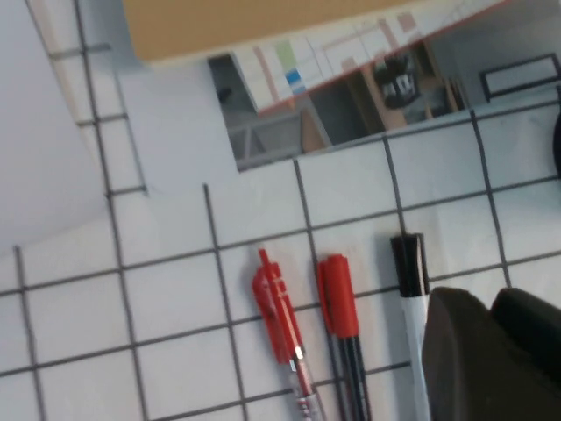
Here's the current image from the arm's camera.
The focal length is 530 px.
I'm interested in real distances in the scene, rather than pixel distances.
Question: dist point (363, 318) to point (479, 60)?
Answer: 6 in

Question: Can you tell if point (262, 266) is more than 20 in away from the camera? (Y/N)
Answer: N

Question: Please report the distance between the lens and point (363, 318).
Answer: Roughly 11 in from the viewpoint.

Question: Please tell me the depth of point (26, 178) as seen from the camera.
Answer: 11 in.

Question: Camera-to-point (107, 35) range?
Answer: About 11 in.

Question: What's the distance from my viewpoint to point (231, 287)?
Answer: That's 11 in.

